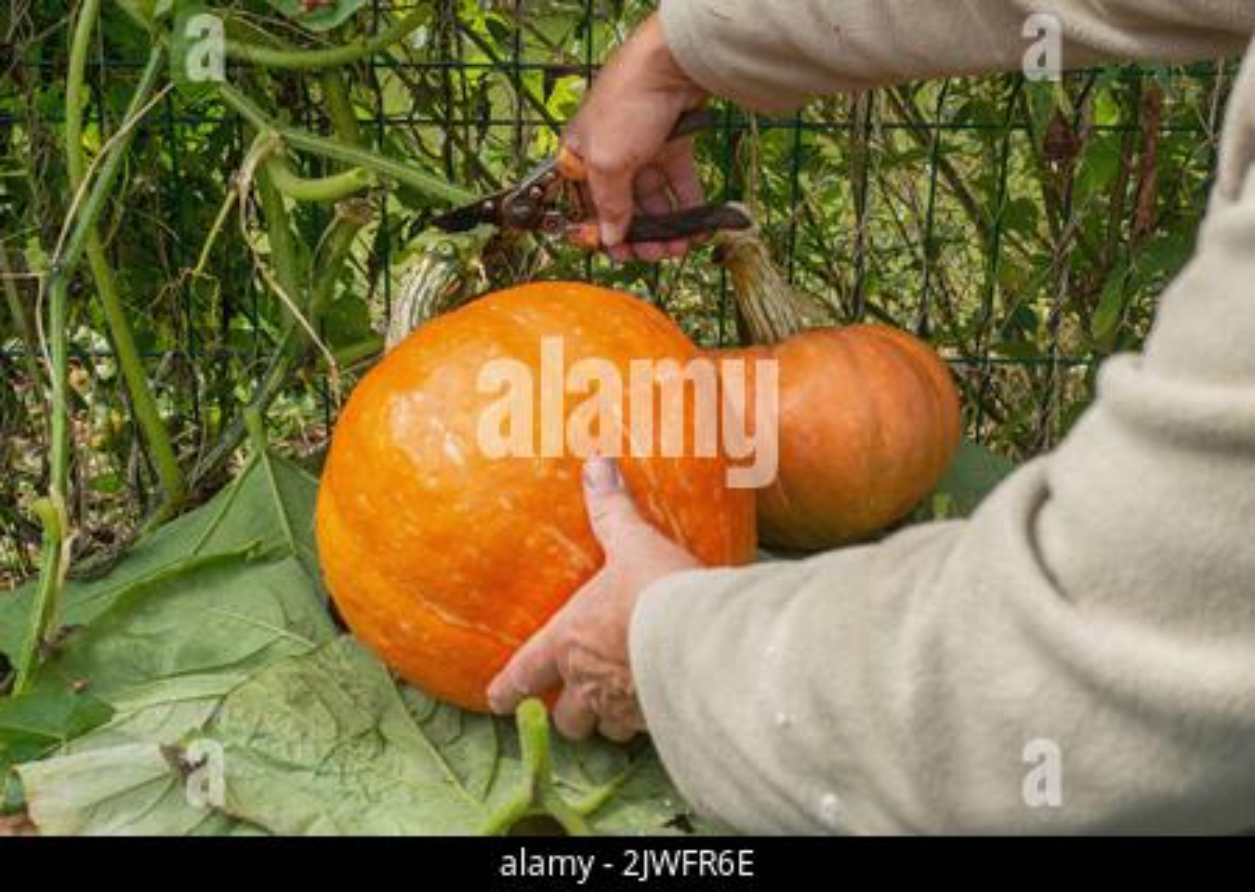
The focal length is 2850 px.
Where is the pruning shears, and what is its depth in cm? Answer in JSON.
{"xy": [575, 210], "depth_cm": 197.7}
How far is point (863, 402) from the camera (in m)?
1.941
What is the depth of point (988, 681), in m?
1.375
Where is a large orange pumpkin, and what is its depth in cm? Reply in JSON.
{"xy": [481, 511], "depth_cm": 173.2}
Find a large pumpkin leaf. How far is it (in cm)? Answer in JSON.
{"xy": [414, 762], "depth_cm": 172.0}
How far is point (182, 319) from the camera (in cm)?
246.9
